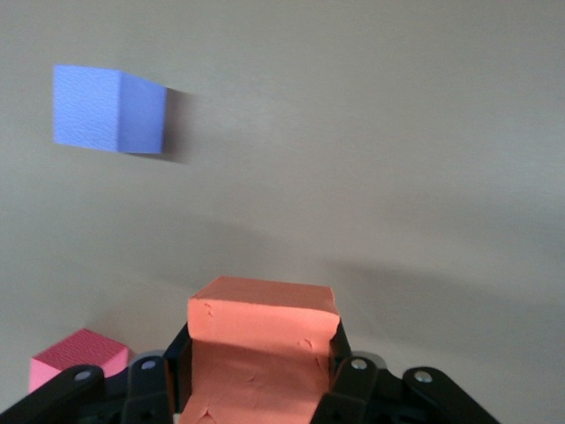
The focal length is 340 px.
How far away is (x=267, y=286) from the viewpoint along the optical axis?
174 millimetres

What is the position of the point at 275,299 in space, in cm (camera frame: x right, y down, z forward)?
(-0.4, 3.5, 14.3)

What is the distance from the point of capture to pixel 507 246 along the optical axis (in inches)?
10.18

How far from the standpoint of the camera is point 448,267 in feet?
0.891

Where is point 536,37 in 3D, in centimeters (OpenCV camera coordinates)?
(17.2, -12.2, 23.3)

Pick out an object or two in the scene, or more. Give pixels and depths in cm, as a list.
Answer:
- orange block (263,353): 13.1 cm
- purple cube (108,108): 25.7 cm
- pinkish-red cube (78,357): 33.4 cm

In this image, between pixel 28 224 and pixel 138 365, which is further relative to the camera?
pixel 28 224

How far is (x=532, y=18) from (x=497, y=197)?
4.84 inches

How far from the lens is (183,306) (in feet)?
1.107

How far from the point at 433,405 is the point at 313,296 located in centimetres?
7.1

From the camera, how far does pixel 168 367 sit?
0.386 ft

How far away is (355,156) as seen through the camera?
0.903ft

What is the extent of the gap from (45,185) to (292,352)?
347mm

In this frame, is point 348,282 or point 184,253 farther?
point 184,253

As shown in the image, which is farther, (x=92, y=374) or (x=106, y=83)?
(x=106, y=83)

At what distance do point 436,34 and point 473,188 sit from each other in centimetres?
11.6

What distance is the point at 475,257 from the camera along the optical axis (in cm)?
26.5

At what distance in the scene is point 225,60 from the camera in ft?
0.943
